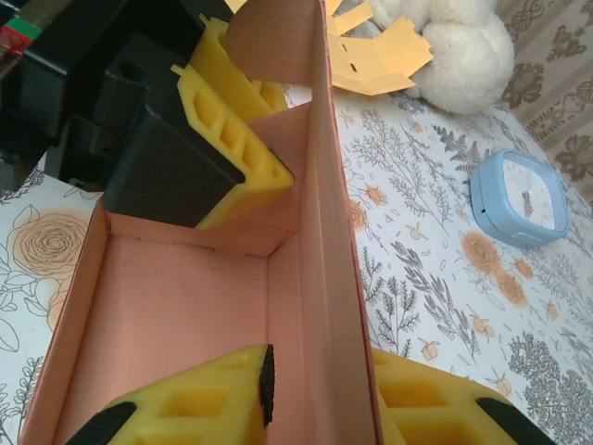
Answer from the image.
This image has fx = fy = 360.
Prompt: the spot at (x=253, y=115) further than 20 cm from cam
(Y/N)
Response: N

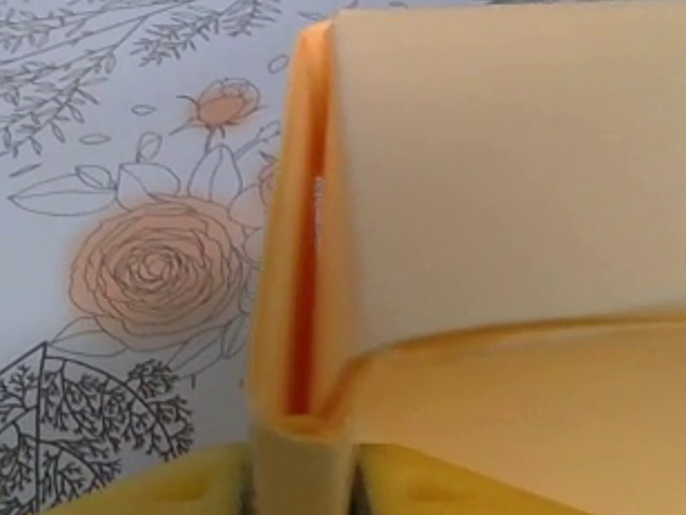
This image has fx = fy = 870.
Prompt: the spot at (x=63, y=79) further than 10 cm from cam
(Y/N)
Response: Y

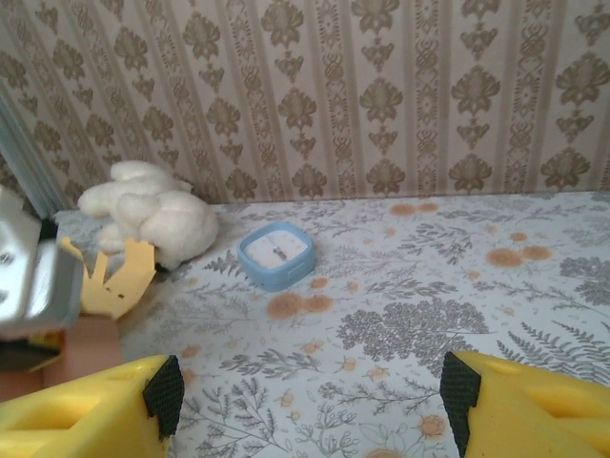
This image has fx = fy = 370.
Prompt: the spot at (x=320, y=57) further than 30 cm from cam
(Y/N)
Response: Y

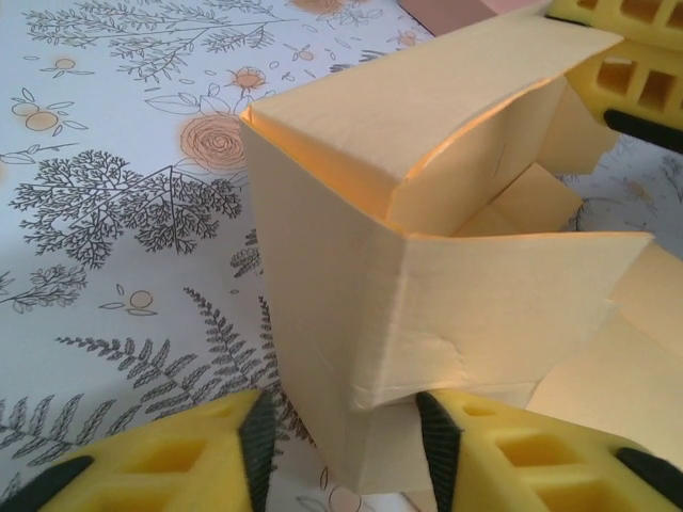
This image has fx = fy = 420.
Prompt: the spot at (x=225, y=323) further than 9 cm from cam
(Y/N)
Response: Y

